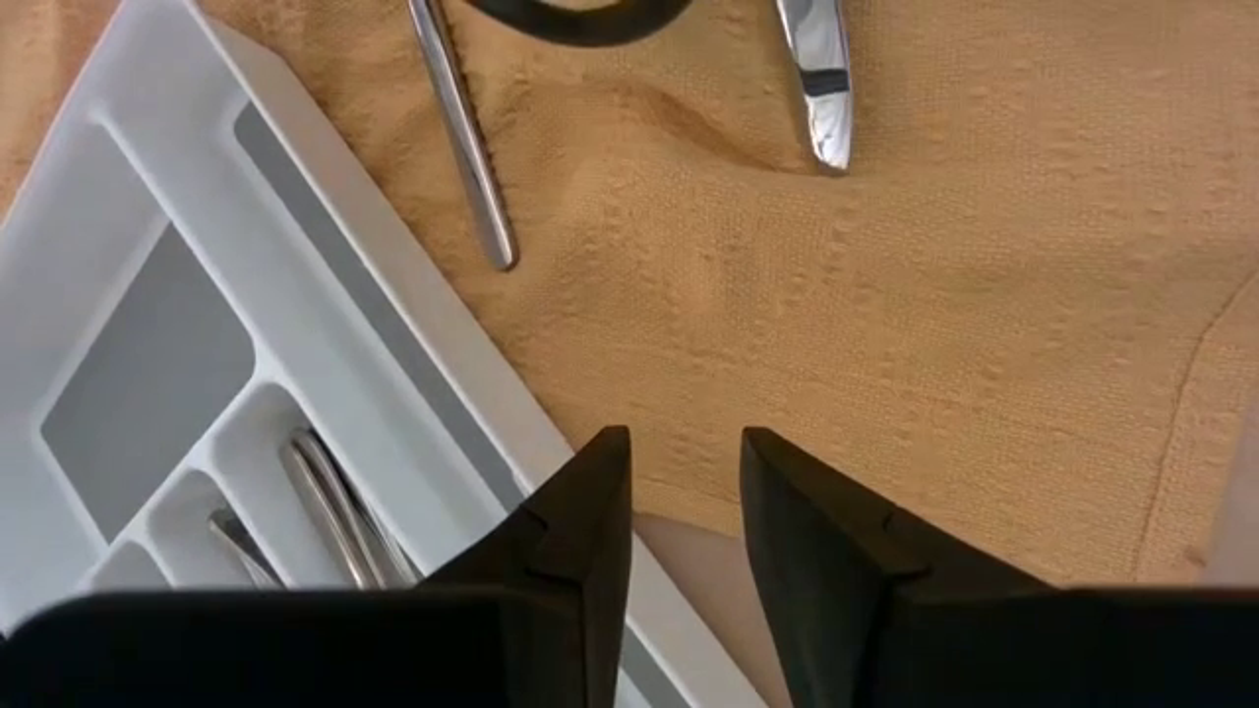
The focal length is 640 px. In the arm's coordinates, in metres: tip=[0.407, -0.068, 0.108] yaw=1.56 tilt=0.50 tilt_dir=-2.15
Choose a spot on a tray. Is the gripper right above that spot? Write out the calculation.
Tray: pixel (217, 217)
Spot straight below the gripper: (797, 383)
Gap right in the image: about -0.211 m
Gap up in the image: about 0.057 m
Image right, in the arm's axes = (cos(yaw), sin(yaw)) = (cos(1.56), sin(1.56)) = (0.011, 1.000)
Image up, in the arm's axes = (-sin(yaw), cos(yaw)) = (-1.000, 0.011)
Move = gap right * image right + gap up * image up = -0.211 * (0.011, 1.000) + 0.057 * (-1.000, 0.011) = (-0.059, -0.210) m
New position = tip + move = (0.407, -0.068) + (-0.059, -0.210) = (0.348, -0.278) m
Length of the move = sqrt((-0.059)^2 + (-0.210)^2) = 0.218 m
Lined up (within 0.02 m)? 0.218 >= 0.02, so no
